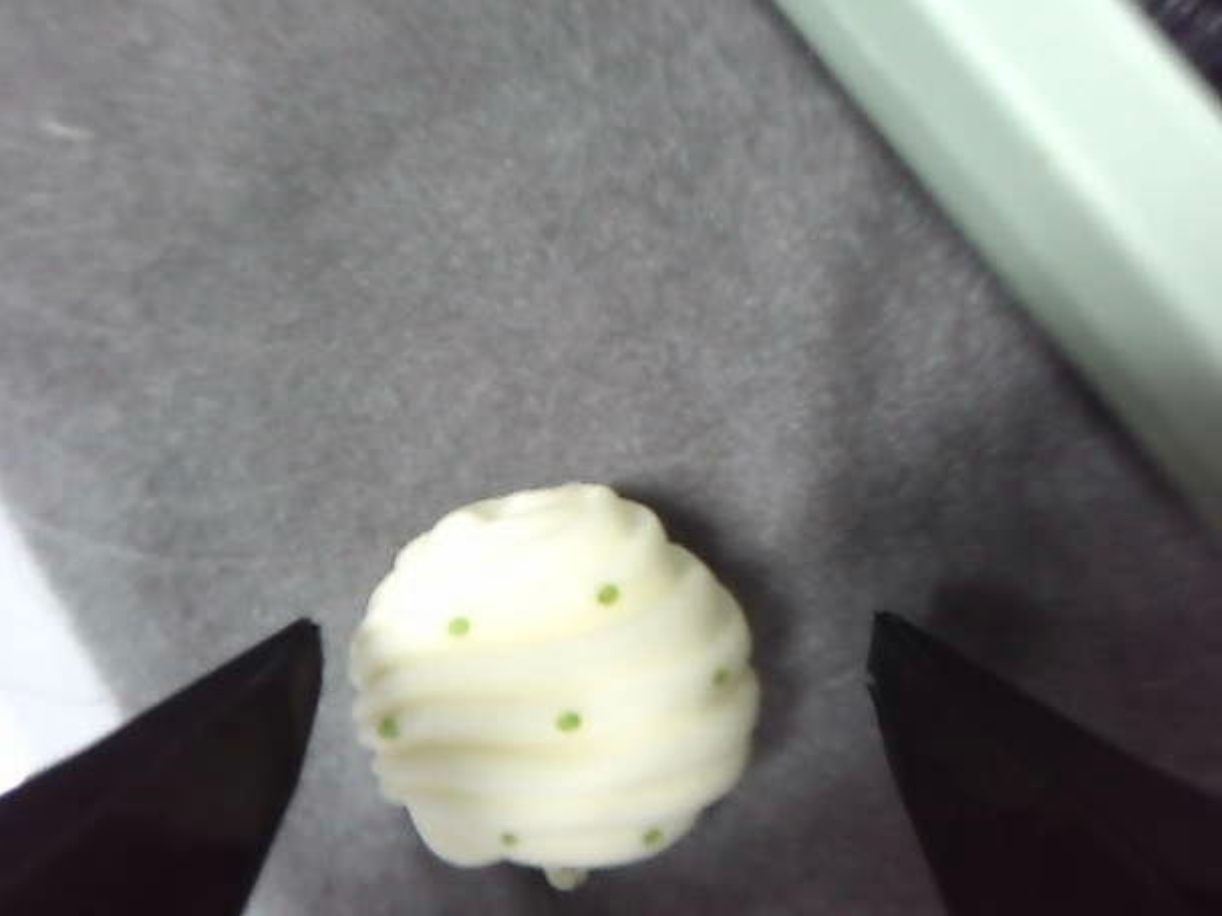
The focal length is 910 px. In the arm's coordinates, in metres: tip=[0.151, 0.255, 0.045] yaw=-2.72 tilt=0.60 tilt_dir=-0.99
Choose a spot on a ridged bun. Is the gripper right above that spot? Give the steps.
Ridged bun: at (556, 705)
Going straight down, the gripper lands at: (601, 647)
Gap right in the image ≈ -0.005 m
Gap up in the image ≈ -0.006 m
Image right, in the arm's axes = (cos(yaw), sin(yaw)) = (cos(-2.72), sin(-2.72)) = (-0.912, -0.409)
Image up, in the arm's axes = (-sin(yaw), cos(yaw)) = (0.409, -0.912)
Move = gap right × image right + gap up × image up = -0.005 × (-0.912, -0.409) + (-0.006) × (0.409, -0.912) = (0.002, 0.008) m
New position = tip + move = (0.151, 0.255) + (0.002, 0.008) = (0.153, 0.263) m
Length of the move = √(0.002² + 0.008²) = 0.008 m
Lined up (within 0.02 m)? 0.008 < 0.02, so yes
